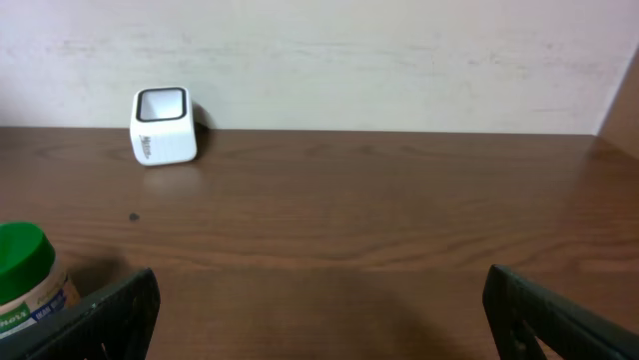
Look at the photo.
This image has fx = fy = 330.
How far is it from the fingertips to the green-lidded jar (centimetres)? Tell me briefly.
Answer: The gap is 21.9 centimetres.
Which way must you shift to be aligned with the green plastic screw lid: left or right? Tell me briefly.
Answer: Left for the green plastic screw lid.
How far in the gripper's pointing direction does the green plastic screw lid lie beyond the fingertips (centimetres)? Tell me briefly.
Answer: 9.6 centimetres forward.
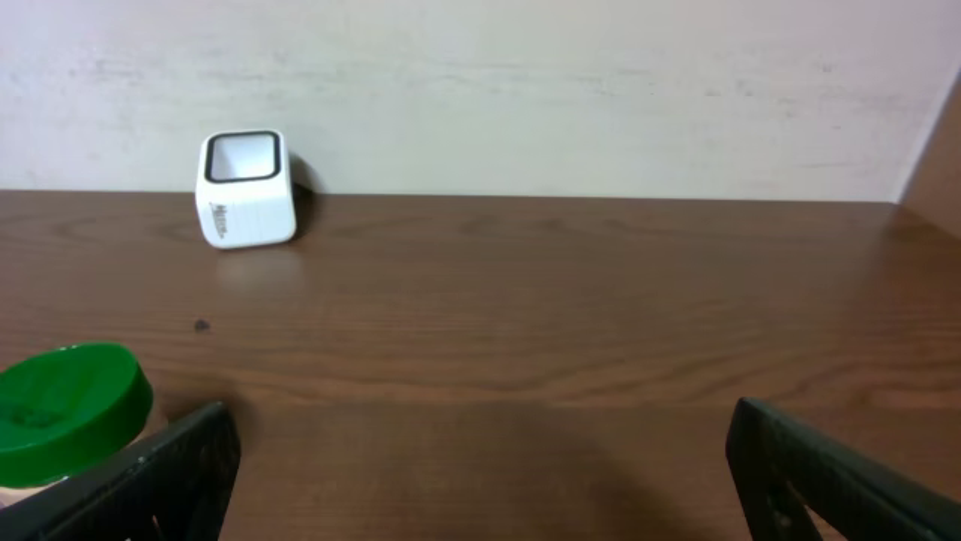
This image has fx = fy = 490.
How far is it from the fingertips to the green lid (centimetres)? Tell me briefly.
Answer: The gap is 21.0 centimetres.
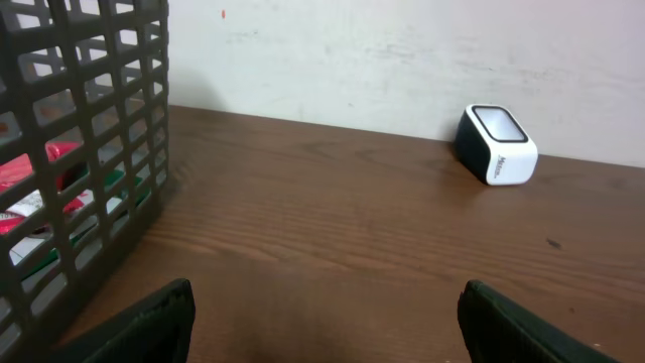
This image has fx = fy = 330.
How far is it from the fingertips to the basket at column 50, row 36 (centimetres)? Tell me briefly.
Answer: The gap is 18.8 centimetres.
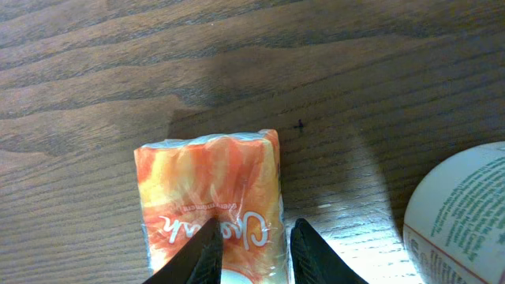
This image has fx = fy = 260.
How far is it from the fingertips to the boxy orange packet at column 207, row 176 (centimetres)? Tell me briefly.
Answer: The gap is 2.8 centimetres.
